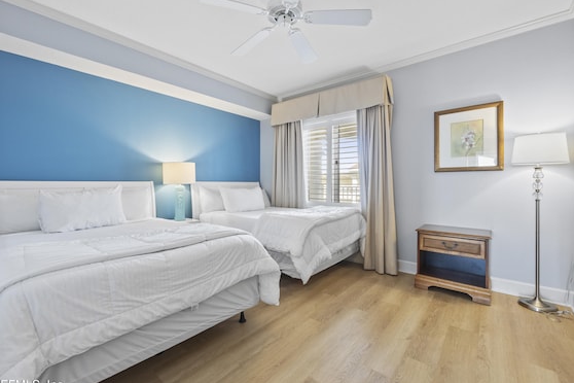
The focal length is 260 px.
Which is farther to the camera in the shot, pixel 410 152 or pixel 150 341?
pixel 410 152

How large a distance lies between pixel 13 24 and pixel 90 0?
2.04ft

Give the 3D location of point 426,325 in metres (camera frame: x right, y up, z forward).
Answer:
(1.06, -1.02, 2.06)

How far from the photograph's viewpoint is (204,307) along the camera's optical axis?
169cm

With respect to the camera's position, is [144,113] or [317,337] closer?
[317,337]

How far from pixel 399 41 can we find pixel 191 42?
7.05 ft

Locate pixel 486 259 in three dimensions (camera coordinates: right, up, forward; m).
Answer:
(1.81, -0.62, 2.48)

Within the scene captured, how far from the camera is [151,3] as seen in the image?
2.07 m

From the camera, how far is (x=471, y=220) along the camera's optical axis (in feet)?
9.18

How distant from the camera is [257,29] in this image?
2.46 meters

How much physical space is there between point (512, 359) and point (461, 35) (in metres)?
2.76

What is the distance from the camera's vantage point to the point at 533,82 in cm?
247

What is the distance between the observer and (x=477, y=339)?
1.89 meters

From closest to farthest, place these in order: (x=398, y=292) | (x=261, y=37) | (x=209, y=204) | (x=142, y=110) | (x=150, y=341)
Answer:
(x=150, y=341) < (x=261, y=37) < (x=398, y=292) < (x=142, y=110) < (x=209, y=204)

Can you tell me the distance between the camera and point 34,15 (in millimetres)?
2078

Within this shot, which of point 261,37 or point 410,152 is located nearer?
point 261,37

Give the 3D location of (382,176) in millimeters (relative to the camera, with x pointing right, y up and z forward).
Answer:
(1138, 186, 3201)

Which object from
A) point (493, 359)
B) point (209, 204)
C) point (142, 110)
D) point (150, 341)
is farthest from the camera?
point (209, 204)

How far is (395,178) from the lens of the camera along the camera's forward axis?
3282 millimetres

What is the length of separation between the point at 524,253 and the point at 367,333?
179 cm

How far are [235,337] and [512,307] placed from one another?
2.37m

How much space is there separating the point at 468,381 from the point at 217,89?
372cm

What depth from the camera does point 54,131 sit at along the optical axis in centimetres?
249
